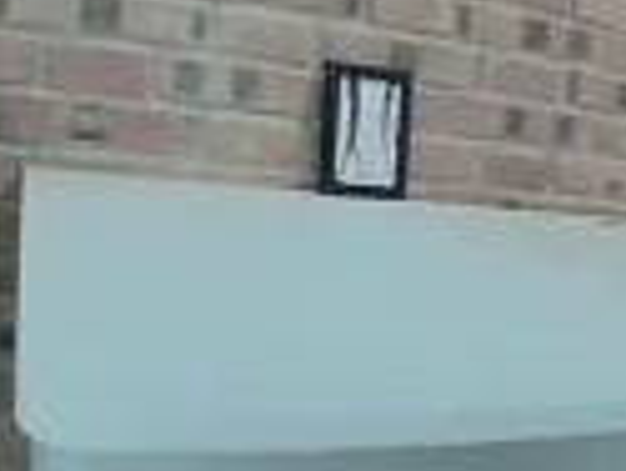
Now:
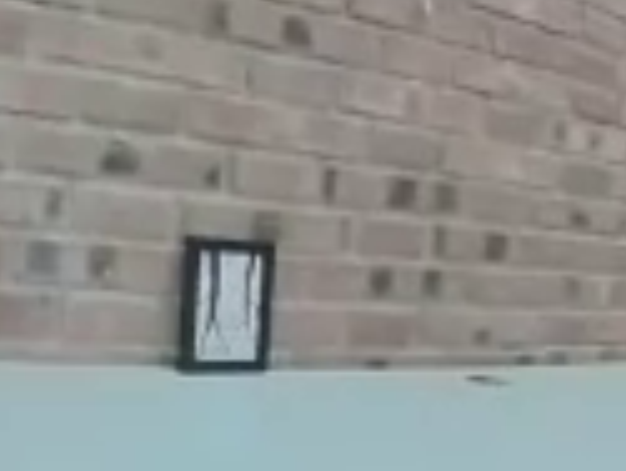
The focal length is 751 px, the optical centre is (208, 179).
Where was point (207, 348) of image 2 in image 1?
[347, 172]
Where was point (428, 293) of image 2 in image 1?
[561, 138]
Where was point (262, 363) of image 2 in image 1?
[400, 191]
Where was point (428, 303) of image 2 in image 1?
[561, 149]
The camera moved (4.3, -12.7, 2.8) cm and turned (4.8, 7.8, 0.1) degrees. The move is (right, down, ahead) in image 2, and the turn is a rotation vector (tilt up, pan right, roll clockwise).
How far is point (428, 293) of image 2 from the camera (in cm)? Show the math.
Match in image 1: (561, 138)
Lens distortion: too large to triangulate
Estimated depth ≈ 99.3 cm
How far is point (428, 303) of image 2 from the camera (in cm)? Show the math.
Match in image 1: (561, 149)
Lens distortion: too large to triangulate
Estimated depth ≈ 99.4 cm
